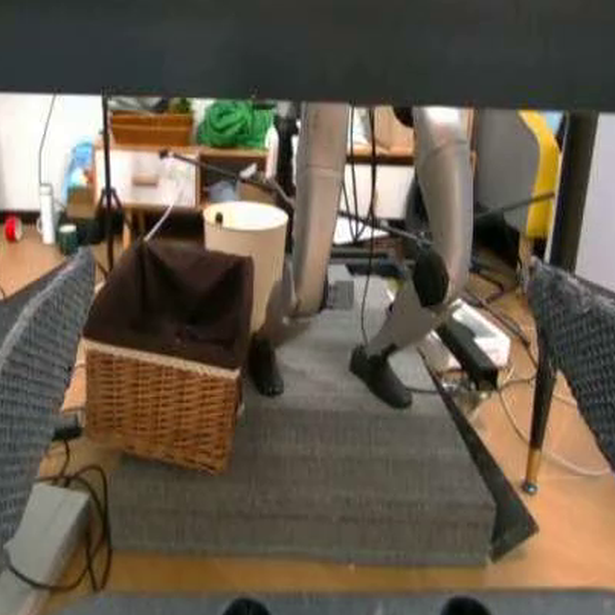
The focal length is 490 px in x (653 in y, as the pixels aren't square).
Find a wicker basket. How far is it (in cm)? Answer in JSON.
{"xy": [162, 408], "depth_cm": 97.0}
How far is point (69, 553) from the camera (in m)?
0.94
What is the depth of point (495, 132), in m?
2.22
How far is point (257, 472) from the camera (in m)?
1.00
